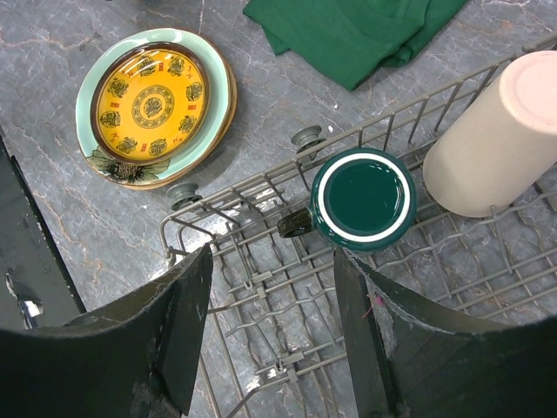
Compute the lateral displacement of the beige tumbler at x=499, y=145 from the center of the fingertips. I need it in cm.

right 15.1 centimeters

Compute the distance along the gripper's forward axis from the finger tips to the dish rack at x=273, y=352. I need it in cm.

3.1 centimeters

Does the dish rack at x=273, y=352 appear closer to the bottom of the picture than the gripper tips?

yes

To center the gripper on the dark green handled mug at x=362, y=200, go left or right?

right

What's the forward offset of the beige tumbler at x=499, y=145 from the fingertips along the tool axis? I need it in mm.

96 millimeters

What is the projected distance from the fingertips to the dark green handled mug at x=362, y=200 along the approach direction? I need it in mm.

95 millimeters

